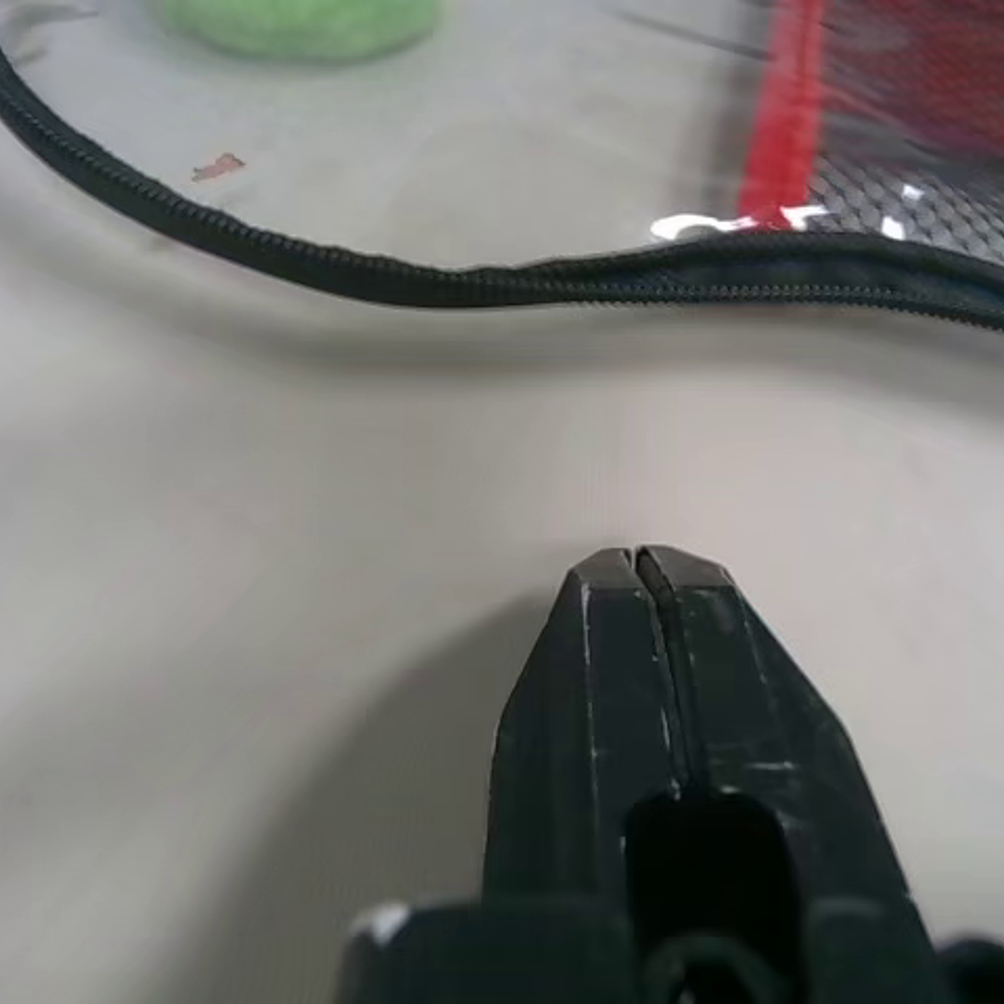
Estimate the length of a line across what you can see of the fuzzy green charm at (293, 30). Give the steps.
True size: about 5.1 cm
Endpoints: (183, 30), (429, 30)
Size in the image = 429 - 183 = 246 px
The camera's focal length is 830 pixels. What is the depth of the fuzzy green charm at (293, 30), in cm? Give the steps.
Distance from the camera = focal length * true size / size in the image = 830 * 5.1 / 246 = 17.2 cm
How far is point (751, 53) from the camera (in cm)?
18.3
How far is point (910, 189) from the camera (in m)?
0.150
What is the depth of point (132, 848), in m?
0.090
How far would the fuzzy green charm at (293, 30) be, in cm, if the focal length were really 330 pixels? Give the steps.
Distance from the camera = focal length * true size / size in the image = 330 * 5.1 / 246 = 6.8 cm
